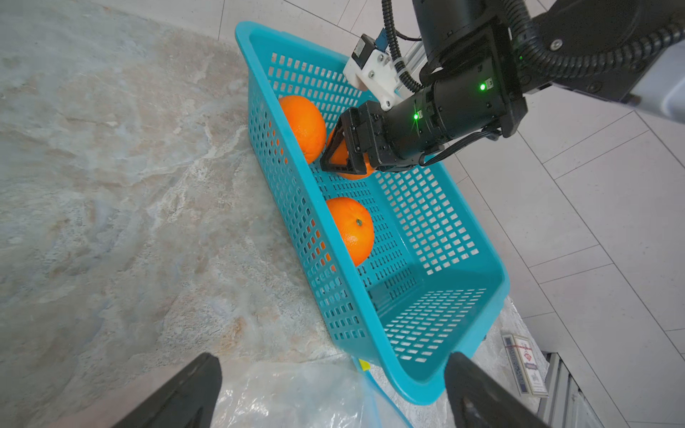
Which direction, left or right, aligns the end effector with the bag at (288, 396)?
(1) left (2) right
(1)
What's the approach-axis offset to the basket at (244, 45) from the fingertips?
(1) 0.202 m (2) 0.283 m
(1)
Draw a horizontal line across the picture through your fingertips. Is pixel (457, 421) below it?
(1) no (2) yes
(2)
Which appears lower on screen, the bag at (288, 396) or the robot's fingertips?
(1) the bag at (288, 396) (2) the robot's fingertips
(1)
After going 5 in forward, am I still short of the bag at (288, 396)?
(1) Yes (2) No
(2)
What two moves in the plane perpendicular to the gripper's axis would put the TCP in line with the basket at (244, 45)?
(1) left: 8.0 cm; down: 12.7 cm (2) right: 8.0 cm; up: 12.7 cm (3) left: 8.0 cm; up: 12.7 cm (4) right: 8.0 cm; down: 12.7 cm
(3)
